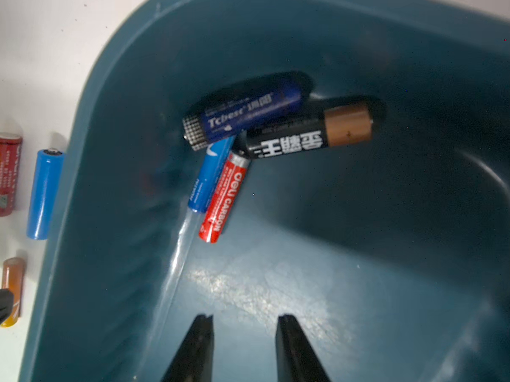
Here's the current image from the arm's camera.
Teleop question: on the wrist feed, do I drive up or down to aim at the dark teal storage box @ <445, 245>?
up

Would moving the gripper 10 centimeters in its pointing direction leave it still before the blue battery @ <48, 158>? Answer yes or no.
no

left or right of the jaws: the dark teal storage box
right

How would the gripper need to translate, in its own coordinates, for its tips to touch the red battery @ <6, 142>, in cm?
13.3 centimeters left / 2.7 centimeters up / 8.9 centimeters forward

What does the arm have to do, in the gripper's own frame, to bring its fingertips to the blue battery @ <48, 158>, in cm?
10.5 centimeters left / 2.2 centimeters up / 8.1 centimeters forward

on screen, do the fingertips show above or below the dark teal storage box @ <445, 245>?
below

